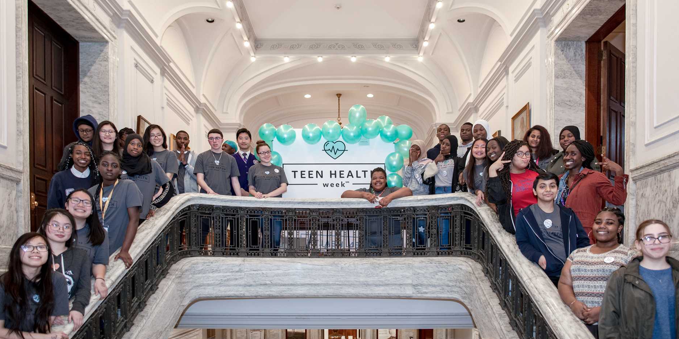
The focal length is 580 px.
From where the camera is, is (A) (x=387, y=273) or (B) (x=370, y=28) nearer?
(A) (x=387, y=273)

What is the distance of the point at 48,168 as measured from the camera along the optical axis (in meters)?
6.88

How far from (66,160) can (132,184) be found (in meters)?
0.65

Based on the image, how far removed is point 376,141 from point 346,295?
6.30 meters

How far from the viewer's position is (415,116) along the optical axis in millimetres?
19111

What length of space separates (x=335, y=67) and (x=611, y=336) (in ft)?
41.5

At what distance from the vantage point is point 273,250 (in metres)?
6.51

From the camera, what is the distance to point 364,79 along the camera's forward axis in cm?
1593

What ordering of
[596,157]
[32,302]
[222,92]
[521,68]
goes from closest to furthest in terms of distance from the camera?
1. [32,302]
2. [596,157]
3. [521,68]
4. [222,92]

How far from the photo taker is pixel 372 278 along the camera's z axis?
20.7ft

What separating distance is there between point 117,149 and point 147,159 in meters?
0.38

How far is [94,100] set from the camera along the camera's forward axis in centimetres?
775

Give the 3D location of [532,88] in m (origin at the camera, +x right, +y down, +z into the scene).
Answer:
(2.88, -1.20, 8.65)

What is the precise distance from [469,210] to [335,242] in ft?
5.33

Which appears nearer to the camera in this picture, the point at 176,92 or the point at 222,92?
the point at 176,92

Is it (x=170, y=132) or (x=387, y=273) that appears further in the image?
(x=170, y=132)

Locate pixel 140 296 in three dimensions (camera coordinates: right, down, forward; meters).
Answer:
(-1.66, 1.06, 4.89)

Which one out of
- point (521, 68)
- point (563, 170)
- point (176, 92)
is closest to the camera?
point (563, 170)

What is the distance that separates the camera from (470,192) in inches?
234

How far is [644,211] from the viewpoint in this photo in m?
5.05

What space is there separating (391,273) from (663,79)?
3186 millimetres

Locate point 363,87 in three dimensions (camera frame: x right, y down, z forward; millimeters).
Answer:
(690, -2358, 16712)

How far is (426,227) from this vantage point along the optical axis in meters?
6.38
